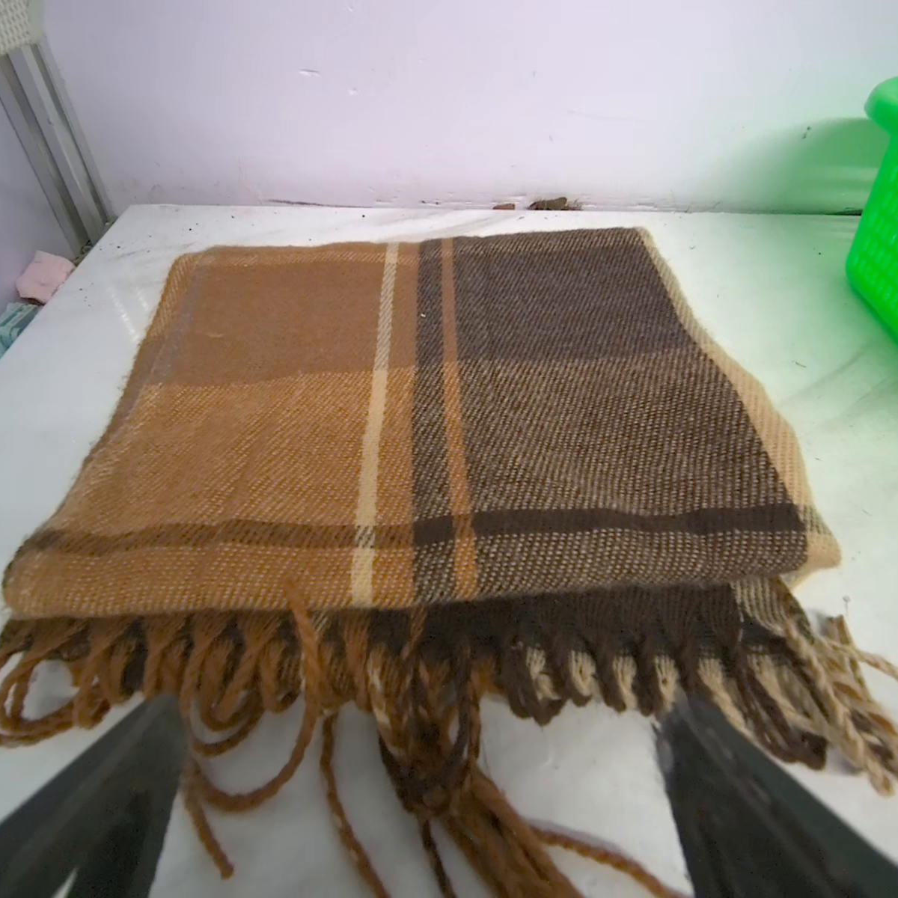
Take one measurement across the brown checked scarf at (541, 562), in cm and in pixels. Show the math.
Real span ≈ 26.8 cm
Opposite edges: (7, 571), (837, 558)
Span in pixels = √((837 − 7)² + (571 − 558)²) = 830 px
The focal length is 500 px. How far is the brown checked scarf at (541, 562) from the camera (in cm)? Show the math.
Depth = focal length × real span ÷ span in pixels = 500 × 26.8 ÷ 830 = 16.1 cm
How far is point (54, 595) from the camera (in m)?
0.160
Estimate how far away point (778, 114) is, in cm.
35.3
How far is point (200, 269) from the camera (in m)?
0.293
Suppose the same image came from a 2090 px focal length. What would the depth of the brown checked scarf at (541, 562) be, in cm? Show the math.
Depth = focal length × real span ÷ span in pixels = 2090 × 26.8 ÷ 830 = 67.5 cm
